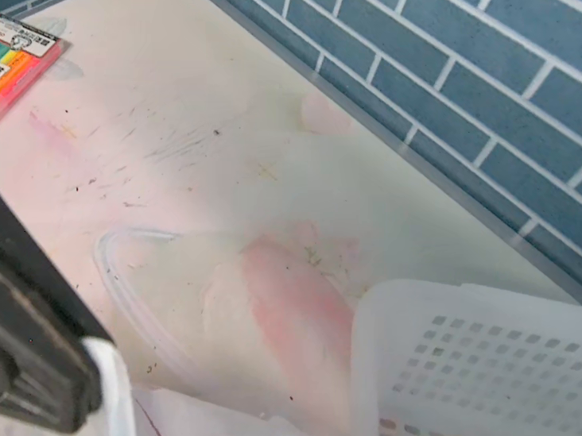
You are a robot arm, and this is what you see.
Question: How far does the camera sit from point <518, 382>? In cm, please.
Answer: 42.2 centimeters

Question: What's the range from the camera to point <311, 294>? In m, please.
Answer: 0.475 meters

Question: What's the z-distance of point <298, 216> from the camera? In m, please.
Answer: 0.511 meters

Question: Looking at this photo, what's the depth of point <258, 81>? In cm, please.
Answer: 59.0 centimeters

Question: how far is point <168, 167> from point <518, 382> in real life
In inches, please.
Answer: 11.8 inches

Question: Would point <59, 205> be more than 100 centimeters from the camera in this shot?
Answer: nope

